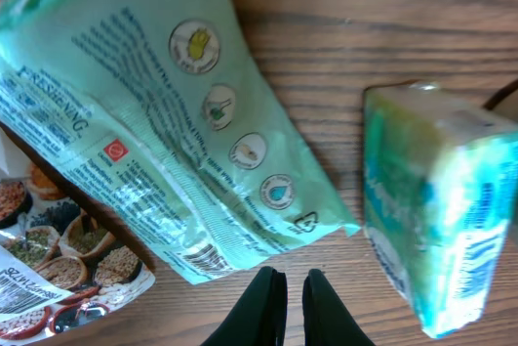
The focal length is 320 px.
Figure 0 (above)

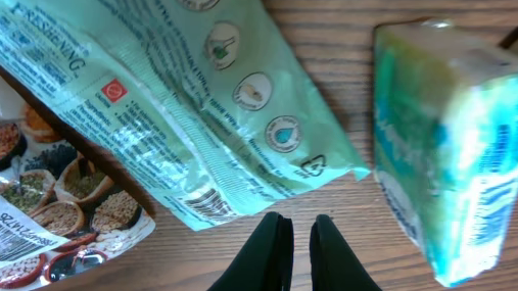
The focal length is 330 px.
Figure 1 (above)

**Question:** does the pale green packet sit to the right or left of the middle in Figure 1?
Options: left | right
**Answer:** left

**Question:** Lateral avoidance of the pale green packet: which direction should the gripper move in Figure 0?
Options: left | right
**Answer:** right

